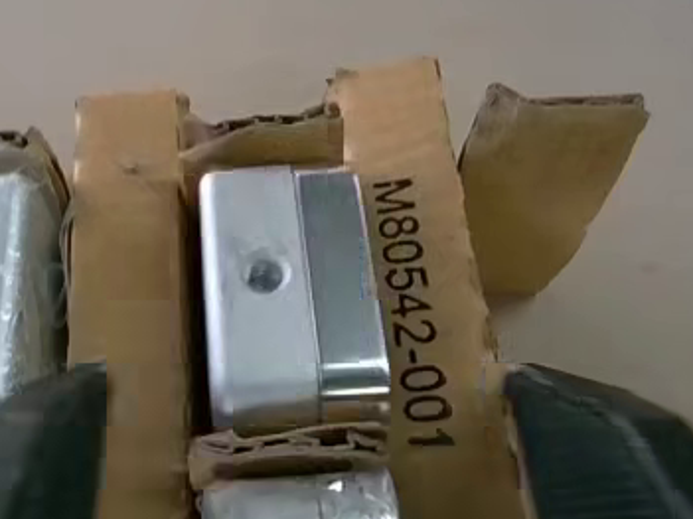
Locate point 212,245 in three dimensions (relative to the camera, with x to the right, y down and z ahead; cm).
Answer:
(-1.8, -0.2, 10.4)

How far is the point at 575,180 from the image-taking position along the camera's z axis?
0.131m

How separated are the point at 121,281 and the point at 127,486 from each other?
31mm

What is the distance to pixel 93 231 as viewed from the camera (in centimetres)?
11.5

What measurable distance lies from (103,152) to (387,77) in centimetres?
4.9

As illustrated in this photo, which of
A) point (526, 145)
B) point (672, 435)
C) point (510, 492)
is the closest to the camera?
point (672, 435)

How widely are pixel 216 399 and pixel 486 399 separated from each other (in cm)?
3.7

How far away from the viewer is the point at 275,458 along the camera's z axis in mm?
91

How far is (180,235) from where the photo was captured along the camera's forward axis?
0.383ft

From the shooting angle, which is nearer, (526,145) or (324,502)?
(324,502)

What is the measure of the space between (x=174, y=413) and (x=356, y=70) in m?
0.068

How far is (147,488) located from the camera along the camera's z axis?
3.78 inches

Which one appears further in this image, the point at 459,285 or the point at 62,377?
the point at 459,285

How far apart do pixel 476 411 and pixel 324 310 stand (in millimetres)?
26

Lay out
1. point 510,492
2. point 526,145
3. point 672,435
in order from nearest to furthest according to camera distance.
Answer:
point 672,435 → point 510,492 → point 526,145

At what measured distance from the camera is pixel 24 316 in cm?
9.8

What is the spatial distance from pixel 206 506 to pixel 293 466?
11 mm

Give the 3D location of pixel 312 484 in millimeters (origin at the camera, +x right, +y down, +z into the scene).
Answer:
(-4, 26, 89)

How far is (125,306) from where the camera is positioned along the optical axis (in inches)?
4.30

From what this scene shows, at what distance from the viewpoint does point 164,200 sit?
11.9 centimetres

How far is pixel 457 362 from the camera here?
111 millimetres

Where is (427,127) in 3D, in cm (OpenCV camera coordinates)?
(1.3, -2.1, 13.0)
